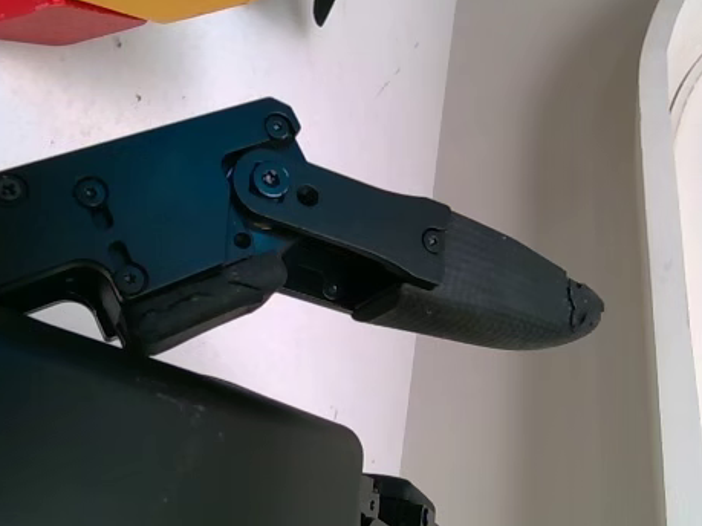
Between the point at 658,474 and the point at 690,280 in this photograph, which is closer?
the point at 658,474

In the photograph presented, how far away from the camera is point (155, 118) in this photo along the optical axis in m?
0.296

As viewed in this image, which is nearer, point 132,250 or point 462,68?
point 132,250

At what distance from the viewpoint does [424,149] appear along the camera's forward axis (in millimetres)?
781

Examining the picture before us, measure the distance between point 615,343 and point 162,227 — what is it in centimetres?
81.2

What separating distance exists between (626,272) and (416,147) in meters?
0.340

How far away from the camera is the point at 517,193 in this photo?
94.4cm

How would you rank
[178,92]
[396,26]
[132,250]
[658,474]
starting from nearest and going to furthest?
1. [132,250]
2. [178,92]
3. [658,474]
4. [396,26]

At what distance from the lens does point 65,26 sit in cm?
20.9

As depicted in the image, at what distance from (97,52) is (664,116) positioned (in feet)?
2.345

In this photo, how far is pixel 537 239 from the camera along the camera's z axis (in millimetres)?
898

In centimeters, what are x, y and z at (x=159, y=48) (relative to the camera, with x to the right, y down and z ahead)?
(-9.7, -10.8, 30.0)

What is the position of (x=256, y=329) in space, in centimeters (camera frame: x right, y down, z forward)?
(-6.1, 4.3, 38.1)

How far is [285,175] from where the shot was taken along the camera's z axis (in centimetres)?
9.3

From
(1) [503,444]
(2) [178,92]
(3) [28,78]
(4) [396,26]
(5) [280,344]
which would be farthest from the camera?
(1) [503,444]

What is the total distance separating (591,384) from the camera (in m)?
0.784

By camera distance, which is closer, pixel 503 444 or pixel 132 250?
pixel 132 250

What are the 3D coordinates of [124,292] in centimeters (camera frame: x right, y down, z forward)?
(-3.1, 0.4, 7.9)

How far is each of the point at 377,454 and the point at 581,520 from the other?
0.297 meters

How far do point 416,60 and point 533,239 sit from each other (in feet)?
1.041

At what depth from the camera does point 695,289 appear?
2.684ft

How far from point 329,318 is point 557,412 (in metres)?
0.432

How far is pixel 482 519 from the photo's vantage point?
754 mm
